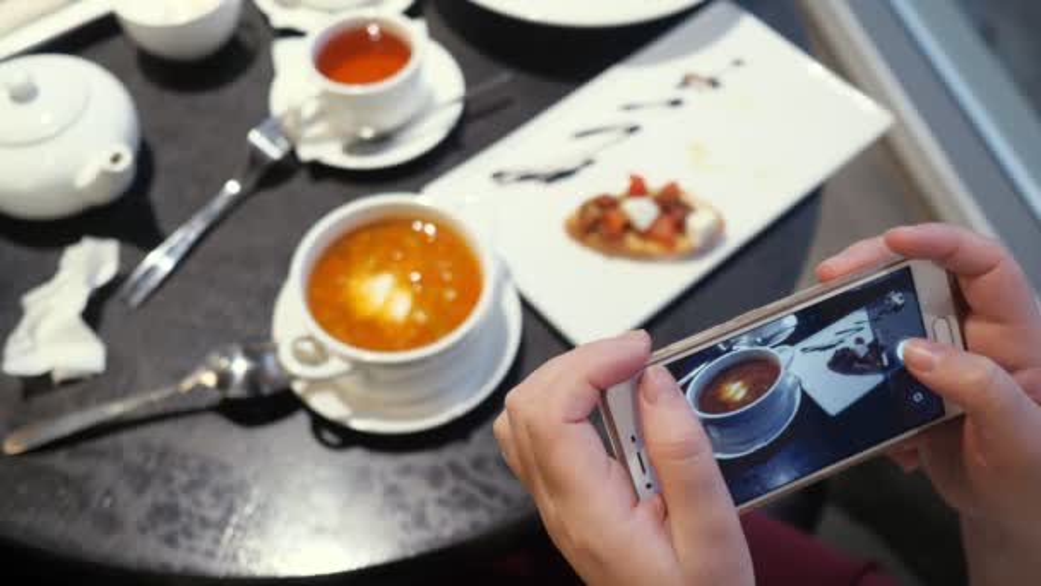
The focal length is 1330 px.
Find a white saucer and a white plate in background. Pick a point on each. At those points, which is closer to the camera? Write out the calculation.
White saucer: pixel (418, 393), depth ≈ 88.4 cm
White plate in background: pixel (394, 149), depth ≈ 102.1 cm
Compare the depths: 88.4 < 102.1
Closer to the camera: white saucer
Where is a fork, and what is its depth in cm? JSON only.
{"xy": [209, 213], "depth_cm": 98.5}
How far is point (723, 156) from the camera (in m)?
1.02
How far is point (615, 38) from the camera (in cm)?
110.4
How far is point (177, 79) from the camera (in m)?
1.06
